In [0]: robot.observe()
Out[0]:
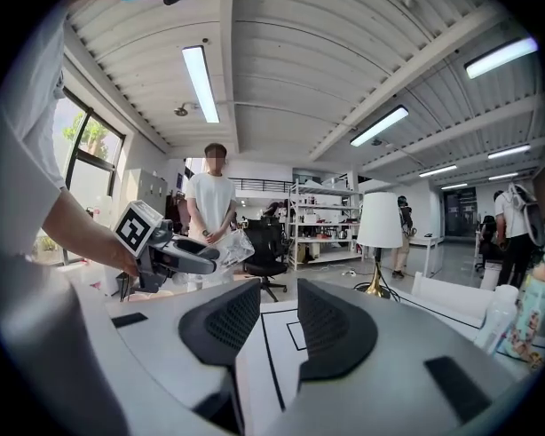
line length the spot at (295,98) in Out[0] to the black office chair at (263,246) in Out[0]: 238 centimetres
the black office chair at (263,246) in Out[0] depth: 214 centimetres
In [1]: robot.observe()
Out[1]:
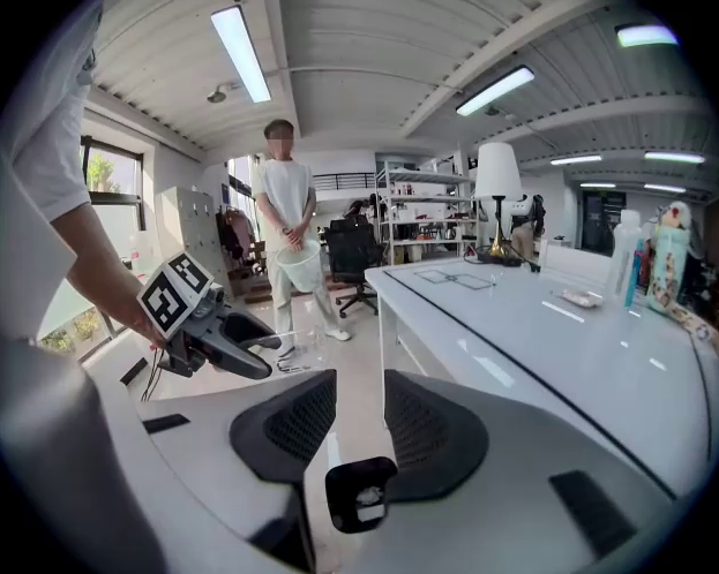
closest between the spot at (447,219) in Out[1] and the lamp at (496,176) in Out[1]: The lamp at (496,176) in Out[1]
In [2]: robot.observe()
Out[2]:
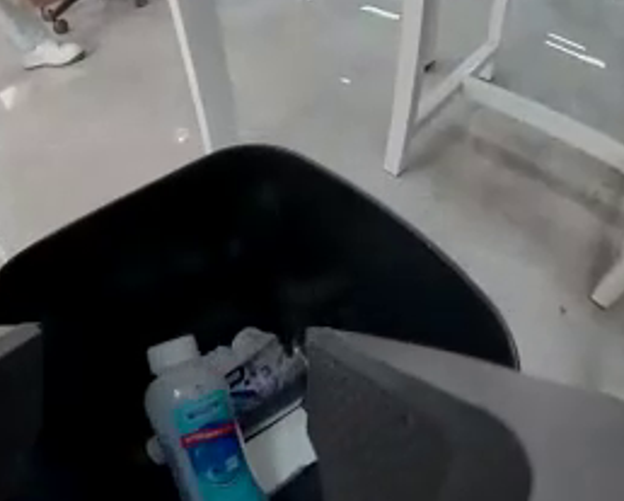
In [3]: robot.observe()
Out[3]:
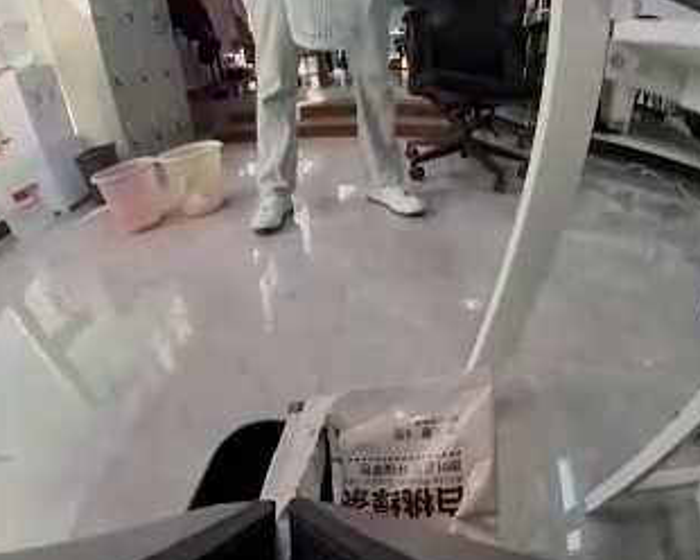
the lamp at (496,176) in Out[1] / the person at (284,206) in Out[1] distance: 111 centimetres
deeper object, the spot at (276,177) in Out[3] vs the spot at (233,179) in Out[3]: The spot at (233,179) in Out[3]
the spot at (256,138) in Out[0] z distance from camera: 276 centimetres
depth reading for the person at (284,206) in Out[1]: 102 centimetres
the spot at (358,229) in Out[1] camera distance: 232 centimetres
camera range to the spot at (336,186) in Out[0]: 307 centimetres
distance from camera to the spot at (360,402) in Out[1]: 89 centimetres
